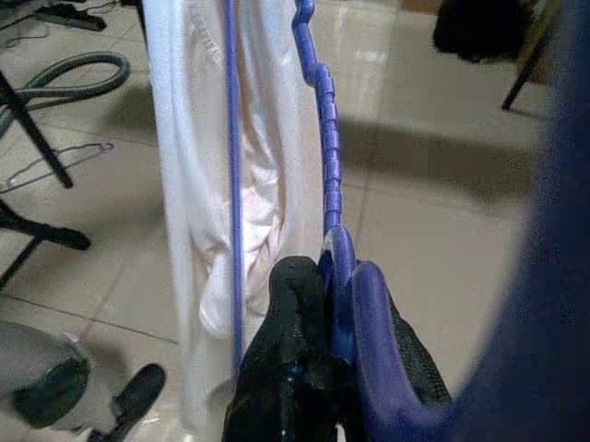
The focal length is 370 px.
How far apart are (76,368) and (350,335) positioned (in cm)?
52.2

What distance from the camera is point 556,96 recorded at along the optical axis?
56 millimetres

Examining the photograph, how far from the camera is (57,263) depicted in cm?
89.8

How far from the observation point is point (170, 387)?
772 millimetres

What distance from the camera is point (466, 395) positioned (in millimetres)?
65

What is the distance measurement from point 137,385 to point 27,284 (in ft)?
1.299

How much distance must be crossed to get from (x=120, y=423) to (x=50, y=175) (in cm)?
70.5

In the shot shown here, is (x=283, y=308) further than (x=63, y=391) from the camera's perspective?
No

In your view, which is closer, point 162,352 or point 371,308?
point 371,308

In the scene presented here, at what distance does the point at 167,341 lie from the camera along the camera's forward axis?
32.30 inches

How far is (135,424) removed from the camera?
72.5 cm

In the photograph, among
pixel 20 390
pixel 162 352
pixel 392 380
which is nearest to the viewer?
pixel 392 380

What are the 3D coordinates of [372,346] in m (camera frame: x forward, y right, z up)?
(0.063, 0.013, -0.023)

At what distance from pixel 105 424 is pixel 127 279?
13.12 inches

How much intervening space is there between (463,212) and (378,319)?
102.6 centimetres

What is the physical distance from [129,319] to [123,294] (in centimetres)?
6.6

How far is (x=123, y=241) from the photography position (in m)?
0.931

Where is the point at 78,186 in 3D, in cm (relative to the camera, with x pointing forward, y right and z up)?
(100.8, -59.7, 8.3)

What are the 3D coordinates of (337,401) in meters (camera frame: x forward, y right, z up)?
(0.060, 0.007, -0.030)

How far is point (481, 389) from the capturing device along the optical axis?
6.5cm

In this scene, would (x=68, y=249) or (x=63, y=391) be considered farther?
(x=68, y=249)

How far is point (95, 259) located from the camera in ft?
2.975

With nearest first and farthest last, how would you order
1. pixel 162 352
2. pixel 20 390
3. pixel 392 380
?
pixel 392 380 → pixel 20 390 → pixel 162 352
